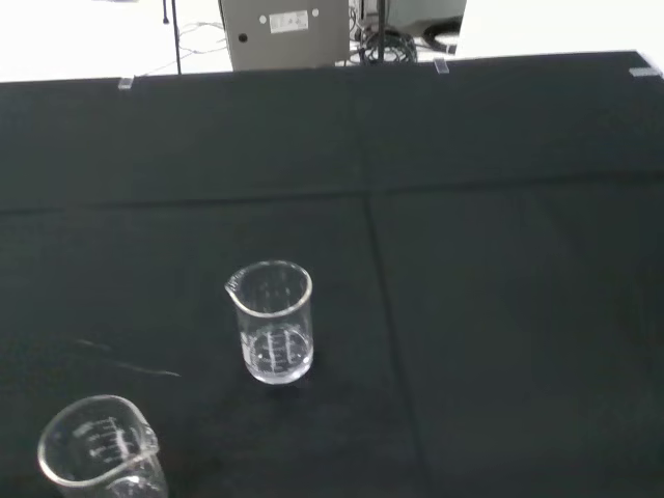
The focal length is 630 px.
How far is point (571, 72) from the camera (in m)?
1.00
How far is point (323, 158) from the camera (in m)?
0.84
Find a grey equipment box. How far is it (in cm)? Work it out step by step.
Position in the image: (281, 31)
Edge pixels: (227, 35), (348, 35)
Apparent span = 348 − 227 = 121 px
Physical span ≈ 41.8 cm
Distance = focal length × physical span / apparent span = 630 × 41.8 / 121 = 217.6 cm
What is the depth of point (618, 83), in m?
0.97
